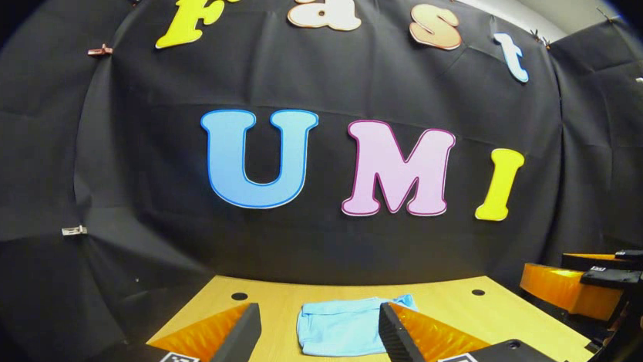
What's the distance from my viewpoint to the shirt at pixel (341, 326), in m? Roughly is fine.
0.55 m
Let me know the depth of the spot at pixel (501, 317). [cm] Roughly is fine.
49 cm
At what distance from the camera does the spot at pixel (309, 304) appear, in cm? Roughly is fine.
66 cm
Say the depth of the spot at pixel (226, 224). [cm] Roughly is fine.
73 cm
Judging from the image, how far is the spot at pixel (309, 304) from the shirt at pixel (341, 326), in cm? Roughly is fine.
15 cm
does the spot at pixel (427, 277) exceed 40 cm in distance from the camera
Yes
